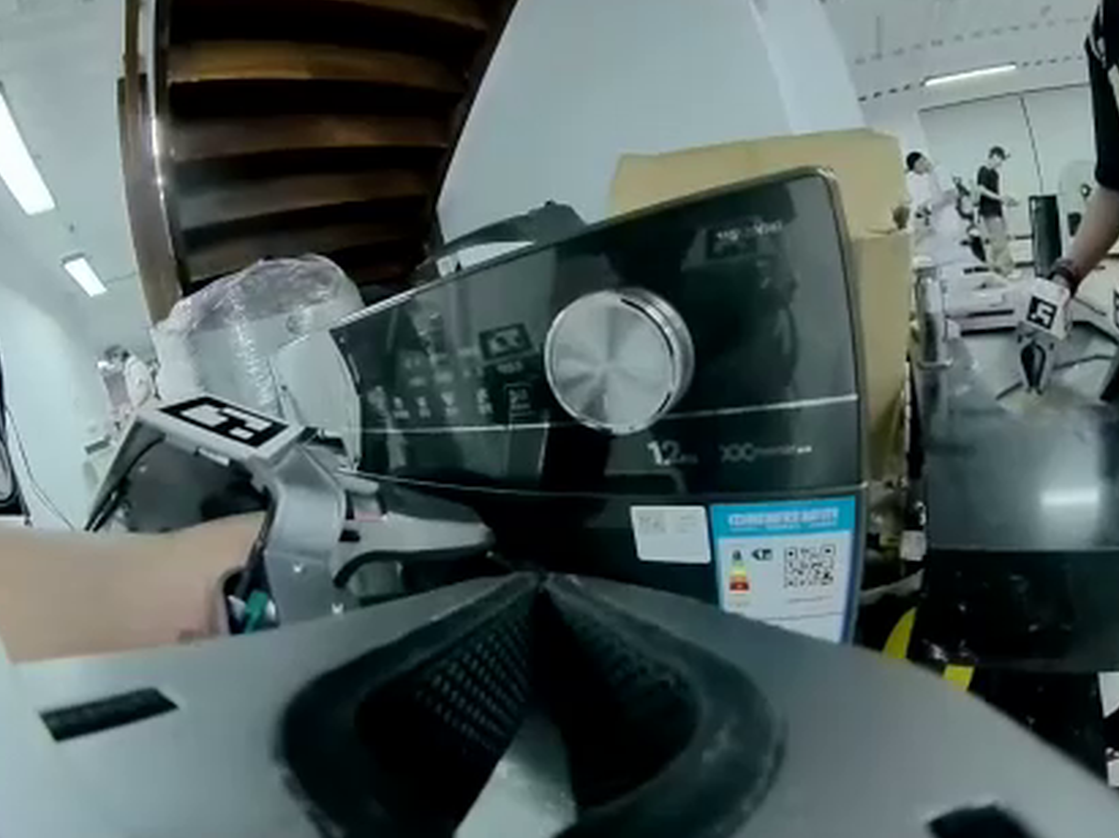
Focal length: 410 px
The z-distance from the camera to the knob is seven inches.
